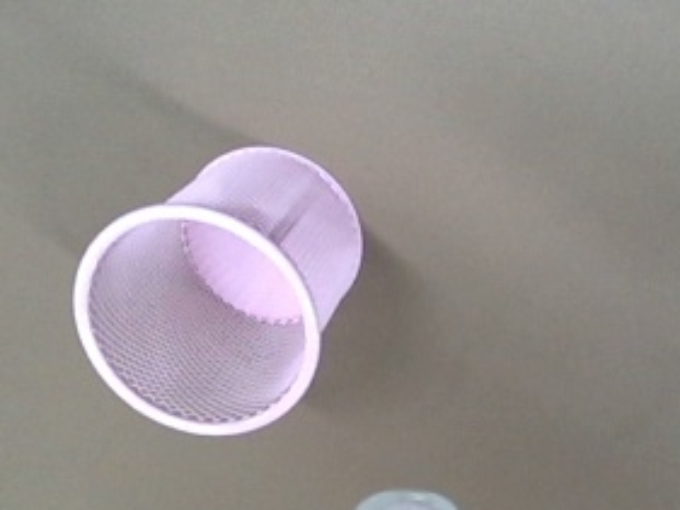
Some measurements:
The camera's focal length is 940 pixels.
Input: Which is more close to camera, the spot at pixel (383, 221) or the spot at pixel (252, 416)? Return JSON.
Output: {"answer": "spot at pixel (252, 416)"}
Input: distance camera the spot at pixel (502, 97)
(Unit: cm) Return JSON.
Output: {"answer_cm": 38.8}
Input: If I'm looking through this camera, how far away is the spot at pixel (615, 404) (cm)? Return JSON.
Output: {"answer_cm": 42.4}
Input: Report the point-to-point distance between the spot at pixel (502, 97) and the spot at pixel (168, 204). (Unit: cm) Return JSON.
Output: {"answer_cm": 14.4}
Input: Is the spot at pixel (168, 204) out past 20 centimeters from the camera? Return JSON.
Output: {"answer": true}
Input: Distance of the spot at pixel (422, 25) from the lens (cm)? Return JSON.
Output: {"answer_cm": 38.6}
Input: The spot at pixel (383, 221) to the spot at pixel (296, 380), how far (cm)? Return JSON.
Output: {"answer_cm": 10.2}
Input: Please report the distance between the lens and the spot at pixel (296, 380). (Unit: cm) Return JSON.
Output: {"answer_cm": 34.5}
